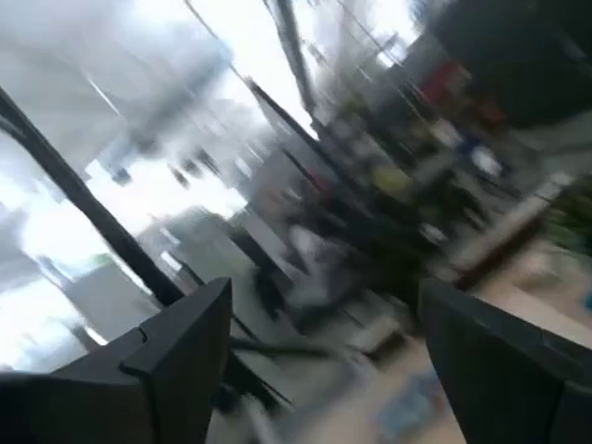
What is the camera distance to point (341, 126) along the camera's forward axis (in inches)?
66.19

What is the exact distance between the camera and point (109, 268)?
3.336 metres

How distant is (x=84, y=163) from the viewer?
3259 millimetres

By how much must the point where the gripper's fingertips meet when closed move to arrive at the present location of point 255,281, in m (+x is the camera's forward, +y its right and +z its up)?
(3.482, -0.370, -0.518)

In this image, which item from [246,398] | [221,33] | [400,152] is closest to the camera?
[246,398]

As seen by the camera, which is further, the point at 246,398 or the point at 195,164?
the point at 195,164

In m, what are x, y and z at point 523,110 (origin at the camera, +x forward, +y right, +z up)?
(3.930, 2.218, 1.088)

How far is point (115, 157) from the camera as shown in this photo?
11.520ft

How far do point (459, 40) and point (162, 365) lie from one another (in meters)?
4.538

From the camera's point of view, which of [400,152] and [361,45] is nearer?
[400,152]

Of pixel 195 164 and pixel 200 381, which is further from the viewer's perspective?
pixel 195 164

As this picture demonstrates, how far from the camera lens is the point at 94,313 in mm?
3253

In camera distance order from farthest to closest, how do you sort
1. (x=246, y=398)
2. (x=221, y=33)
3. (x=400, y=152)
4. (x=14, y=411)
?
(x=221, y=33), (x=400, y=152), (x=246, y=398), (x=14, y=411)

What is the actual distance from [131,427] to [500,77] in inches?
180.47

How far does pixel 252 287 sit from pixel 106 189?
156.8 centimetres

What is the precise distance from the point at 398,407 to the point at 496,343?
0.573 metres

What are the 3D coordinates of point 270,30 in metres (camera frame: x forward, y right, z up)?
(3.225, -0.205, 1.544)

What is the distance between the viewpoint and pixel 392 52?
3.761 metres

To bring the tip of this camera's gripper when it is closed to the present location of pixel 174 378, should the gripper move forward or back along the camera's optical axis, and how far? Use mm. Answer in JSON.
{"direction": "back", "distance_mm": 43}

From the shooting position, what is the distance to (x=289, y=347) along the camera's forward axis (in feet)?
2.623

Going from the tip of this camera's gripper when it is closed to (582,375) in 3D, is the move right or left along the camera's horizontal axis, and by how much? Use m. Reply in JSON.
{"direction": "right", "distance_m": 0.034}

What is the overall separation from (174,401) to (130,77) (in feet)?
10.544

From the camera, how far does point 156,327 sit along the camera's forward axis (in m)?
0.074

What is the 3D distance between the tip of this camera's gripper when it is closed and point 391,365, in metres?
0.686

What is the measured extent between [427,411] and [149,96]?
124.20 inches

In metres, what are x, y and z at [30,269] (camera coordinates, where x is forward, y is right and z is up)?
(3.288, -2.228, -0.399)

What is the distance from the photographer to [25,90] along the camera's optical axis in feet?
7.976
